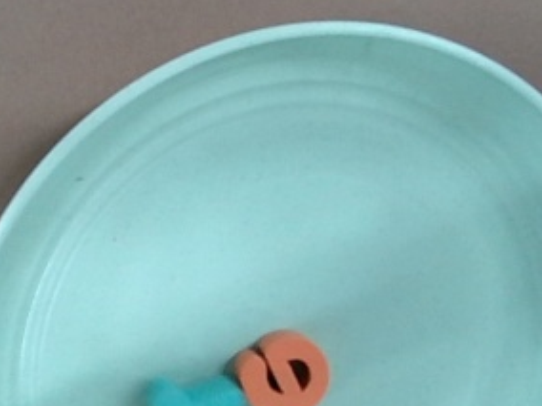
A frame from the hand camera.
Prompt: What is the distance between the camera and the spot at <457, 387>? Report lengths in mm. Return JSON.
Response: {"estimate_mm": 235}

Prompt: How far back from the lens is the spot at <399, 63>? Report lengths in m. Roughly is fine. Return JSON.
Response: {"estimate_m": 0.20}

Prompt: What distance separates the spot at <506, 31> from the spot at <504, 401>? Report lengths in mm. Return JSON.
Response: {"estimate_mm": 116}

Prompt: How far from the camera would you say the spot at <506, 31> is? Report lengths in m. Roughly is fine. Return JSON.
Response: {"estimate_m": 0.23}

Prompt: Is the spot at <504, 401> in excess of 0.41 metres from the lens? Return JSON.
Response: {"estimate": false}

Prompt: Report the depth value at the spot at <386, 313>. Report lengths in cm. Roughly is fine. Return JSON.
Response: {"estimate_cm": 22}

